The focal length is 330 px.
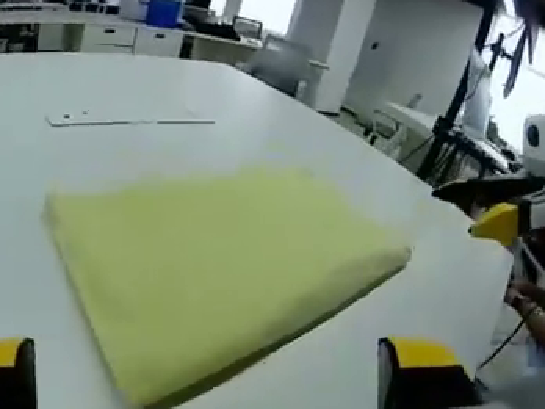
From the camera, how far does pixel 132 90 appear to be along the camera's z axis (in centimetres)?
61.5

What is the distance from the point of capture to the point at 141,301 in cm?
21.3

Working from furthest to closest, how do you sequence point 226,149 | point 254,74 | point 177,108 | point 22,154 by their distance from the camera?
1. point 254,74
2. point 177,108
3. point 226,149
4. point 22,154

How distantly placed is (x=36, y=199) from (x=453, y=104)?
1.077 m

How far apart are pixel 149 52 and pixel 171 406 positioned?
253.0cm

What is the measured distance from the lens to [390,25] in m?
4.515

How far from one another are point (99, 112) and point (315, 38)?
14.420ft

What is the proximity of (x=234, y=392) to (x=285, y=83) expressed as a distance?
288.1cm

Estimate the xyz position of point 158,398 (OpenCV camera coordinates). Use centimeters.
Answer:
(-6.1, 11.5, 16.2)

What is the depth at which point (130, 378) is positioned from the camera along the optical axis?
0.164 meters

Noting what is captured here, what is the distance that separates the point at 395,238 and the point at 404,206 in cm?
14.9

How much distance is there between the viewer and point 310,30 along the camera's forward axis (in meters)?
4.215

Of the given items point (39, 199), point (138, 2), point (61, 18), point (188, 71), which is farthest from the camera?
point (138, 2)

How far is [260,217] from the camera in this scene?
14.26 inches

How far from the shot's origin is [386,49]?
4662 millimetres

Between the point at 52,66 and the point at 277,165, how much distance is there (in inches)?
24.29

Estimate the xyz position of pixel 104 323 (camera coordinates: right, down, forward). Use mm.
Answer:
(-107, 79, 186)

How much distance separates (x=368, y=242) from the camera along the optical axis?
404 mm

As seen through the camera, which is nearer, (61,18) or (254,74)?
(61,18)

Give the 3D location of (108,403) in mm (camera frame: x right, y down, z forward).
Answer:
(-88, 116, 148)

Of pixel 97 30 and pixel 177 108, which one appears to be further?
pixel 97 30

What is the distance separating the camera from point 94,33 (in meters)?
1.814
